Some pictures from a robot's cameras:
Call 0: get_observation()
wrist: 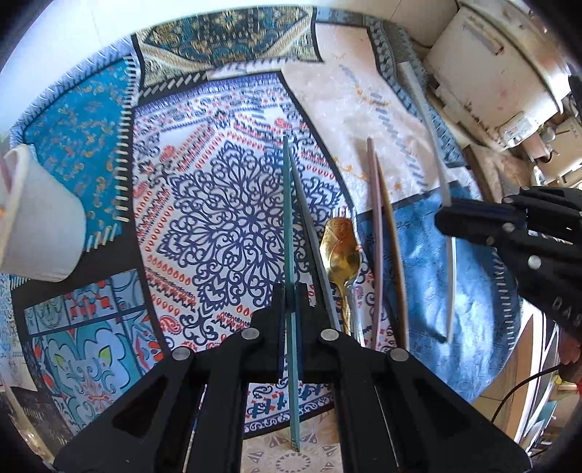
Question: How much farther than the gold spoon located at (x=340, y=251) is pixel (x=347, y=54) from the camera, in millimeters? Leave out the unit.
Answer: 90

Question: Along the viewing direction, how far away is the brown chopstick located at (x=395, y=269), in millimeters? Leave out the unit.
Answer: 173

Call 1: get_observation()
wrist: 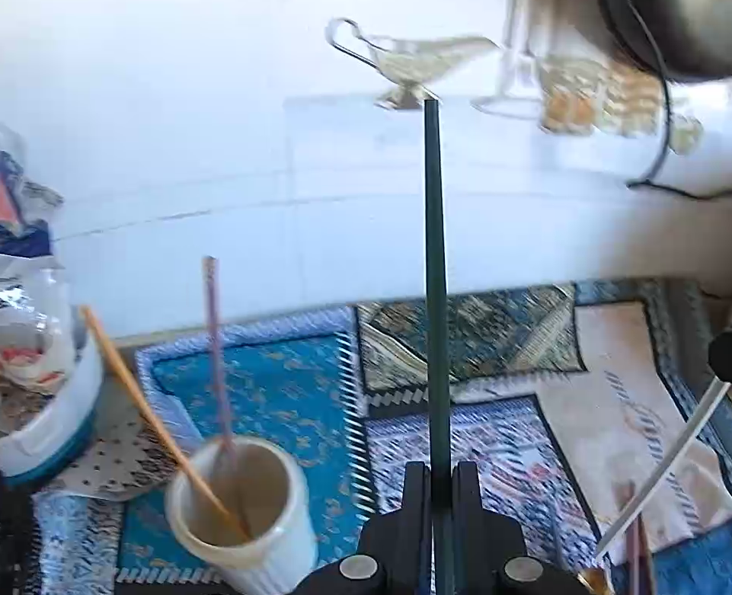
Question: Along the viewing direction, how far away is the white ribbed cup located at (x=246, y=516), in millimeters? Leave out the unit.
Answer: 292

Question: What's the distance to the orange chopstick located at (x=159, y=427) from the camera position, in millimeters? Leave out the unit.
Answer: 274

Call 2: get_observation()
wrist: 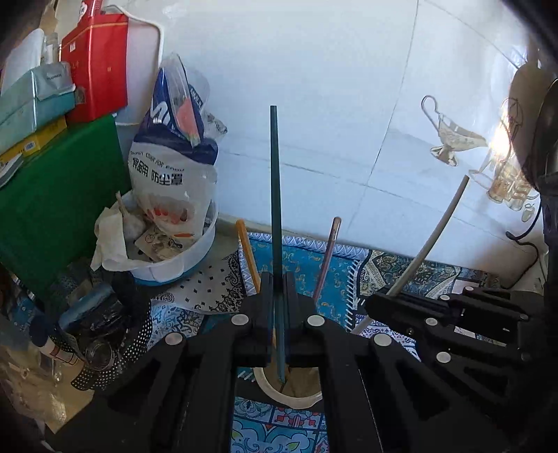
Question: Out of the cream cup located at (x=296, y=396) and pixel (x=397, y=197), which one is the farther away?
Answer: pixel (x=397, y=197)

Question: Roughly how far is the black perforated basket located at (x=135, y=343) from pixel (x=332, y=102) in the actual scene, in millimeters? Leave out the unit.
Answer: 398

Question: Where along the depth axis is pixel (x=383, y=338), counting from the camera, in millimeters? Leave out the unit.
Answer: 64

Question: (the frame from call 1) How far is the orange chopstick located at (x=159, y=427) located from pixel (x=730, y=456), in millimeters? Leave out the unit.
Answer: 517

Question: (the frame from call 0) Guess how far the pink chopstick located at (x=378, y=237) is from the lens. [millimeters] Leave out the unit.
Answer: 175

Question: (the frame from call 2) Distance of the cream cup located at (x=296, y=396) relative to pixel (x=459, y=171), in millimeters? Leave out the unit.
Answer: 357

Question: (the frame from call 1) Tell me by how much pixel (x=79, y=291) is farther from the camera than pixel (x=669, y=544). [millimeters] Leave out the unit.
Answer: 140

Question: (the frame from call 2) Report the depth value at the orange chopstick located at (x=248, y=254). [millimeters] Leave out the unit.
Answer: 180

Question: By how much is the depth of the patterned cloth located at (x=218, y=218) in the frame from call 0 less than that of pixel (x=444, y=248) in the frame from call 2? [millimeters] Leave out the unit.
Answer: 164

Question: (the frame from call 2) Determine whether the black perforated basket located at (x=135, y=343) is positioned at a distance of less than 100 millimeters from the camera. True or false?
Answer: false

